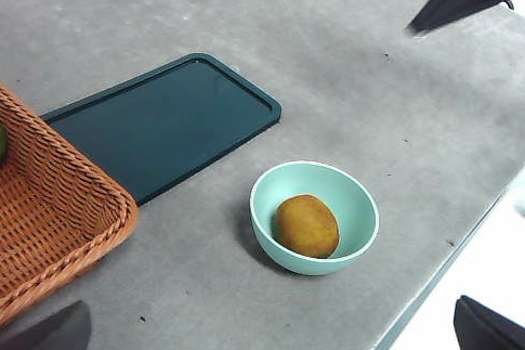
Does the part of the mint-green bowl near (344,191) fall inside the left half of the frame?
no

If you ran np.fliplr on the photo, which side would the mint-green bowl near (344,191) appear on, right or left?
left

